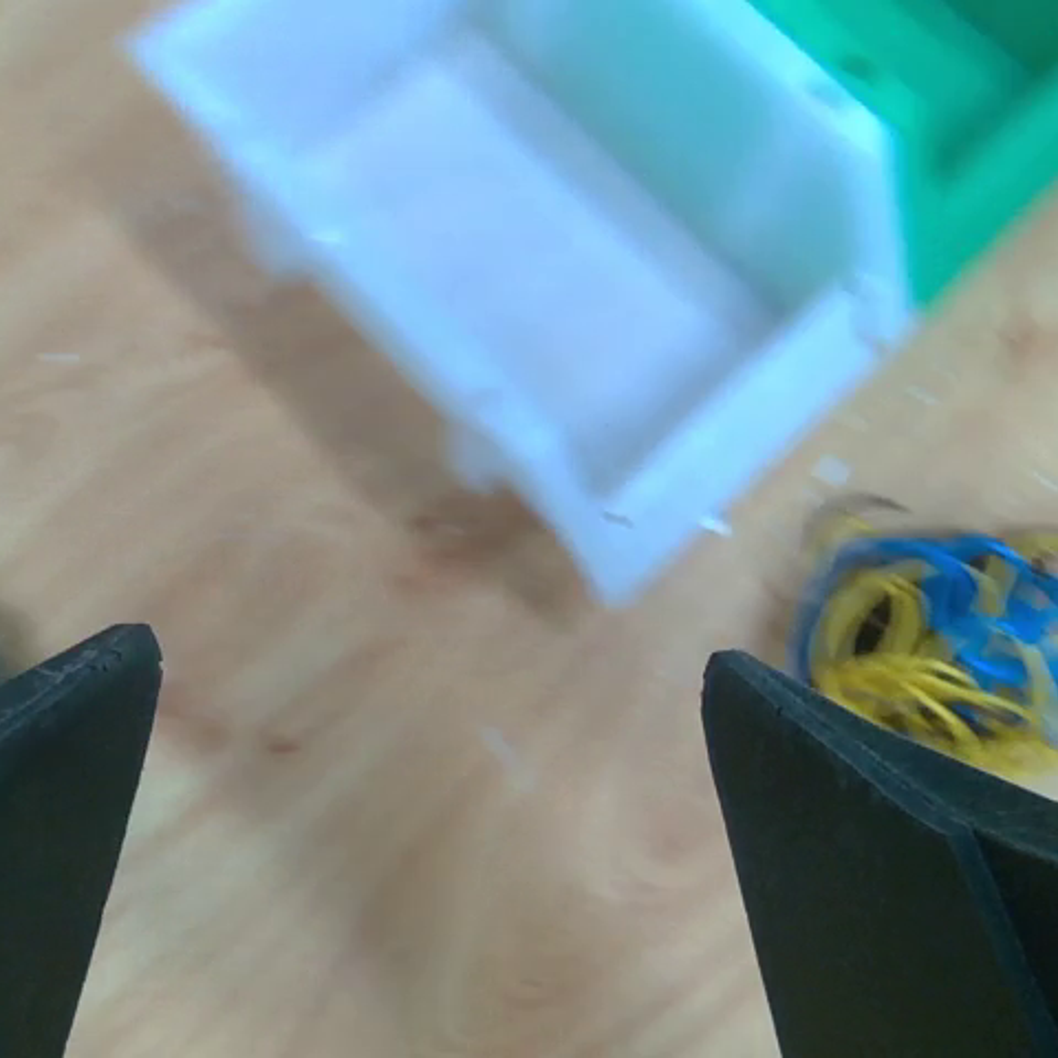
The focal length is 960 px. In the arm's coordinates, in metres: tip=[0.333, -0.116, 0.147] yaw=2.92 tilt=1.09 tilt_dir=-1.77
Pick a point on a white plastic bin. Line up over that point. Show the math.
White plastic bin: at (574, 186)
Going straight down, the gripper lands at: (447, 699)
Offset right in the image ≈ 0.039 m
Offset up in the image ≈ 0.165 m
Image right, in the arm's axes = (cos(yaw), sin(yaw)) = (cos(2.92), sin(2.92)) = (-0.976, 0.220)
Image up, in the arm's axes = (-sin(yaw), cos(yaw)) = (-0.220, -0.976)
Move = offset right × image right + offset up × image up = 0.039 × (-0.976, 0.220) + 0.165 × (-0.220, -0.976) = (-0.074, -0.152) m
Goal = tip + move = (0.333, -0.116) + (-0.074, -0.152) = (0.259, -0.268) m
Length of the move = √((-0.074)² + (-0.152)²) = 0.169 m
Lined up before moving (within 0.02 m)? 0.169 ≥ 0.02, so no
